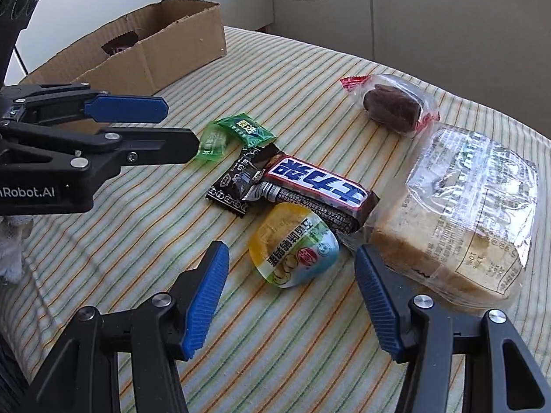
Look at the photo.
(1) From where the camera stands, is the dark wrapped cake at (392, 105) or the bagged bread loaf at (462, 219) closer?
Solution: The bagged bread loaf
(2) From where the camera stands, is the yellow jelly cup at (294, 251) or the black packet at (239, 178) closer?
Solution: The yellow jelly cup
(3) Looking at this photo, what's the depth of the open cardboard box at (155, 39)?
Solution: Approx. 19.9 cm
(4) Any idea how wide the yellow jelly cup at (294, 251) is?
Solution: Approx. 4.0 cm
